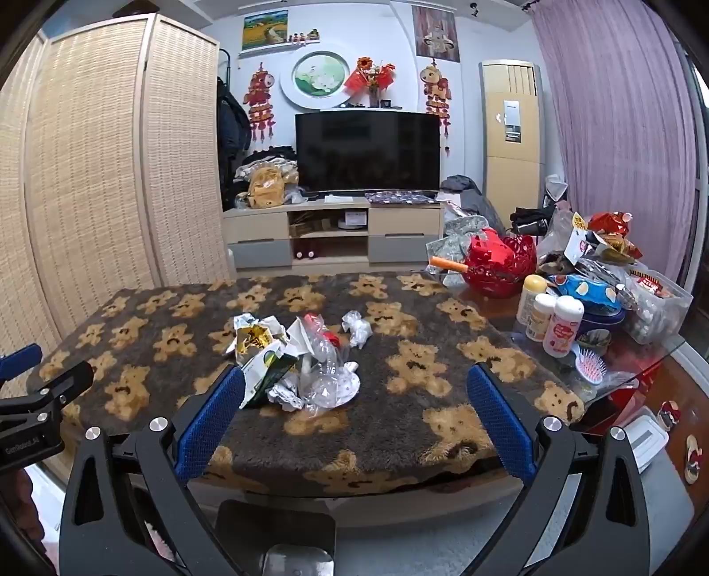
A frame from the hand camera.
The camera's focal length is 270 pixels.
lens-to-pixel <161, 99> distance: 24.8 inches.
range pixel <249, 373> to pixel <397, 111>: 80.9 inches.
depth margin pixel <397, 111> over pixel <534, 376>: 53.6 inches.
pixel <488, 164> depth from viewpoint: 66.2 inches.
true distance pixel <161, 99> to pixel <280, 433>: 44.9 inches.
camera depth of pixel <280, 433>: 11.5 inches.
